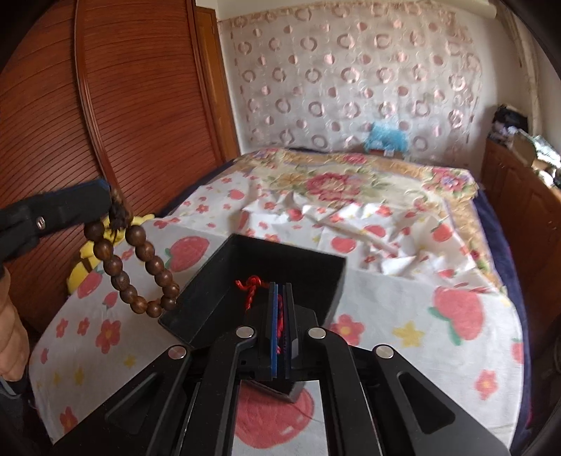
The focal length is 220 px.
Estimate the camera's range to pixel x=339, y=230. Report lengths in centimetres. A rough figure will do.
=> 70 cm
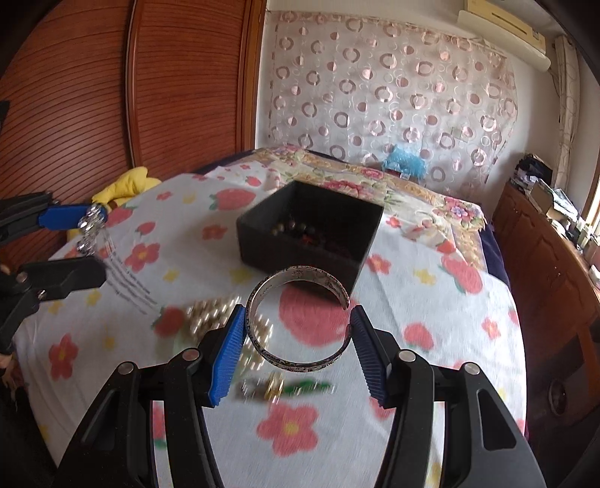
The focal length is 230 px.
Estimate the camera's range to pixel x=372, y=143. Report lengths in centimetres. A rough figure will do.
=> 180 cm
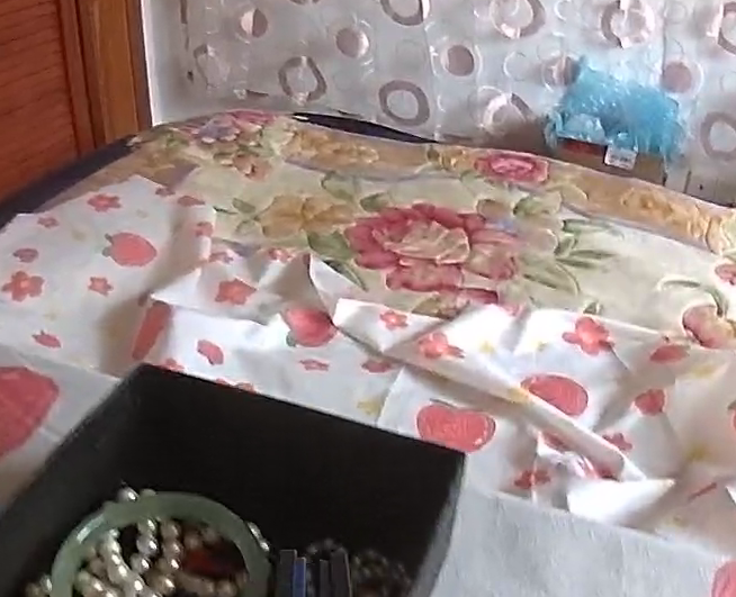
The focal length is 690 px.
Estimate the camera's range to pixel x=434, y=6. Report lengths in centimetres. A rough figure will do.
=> 187 cm
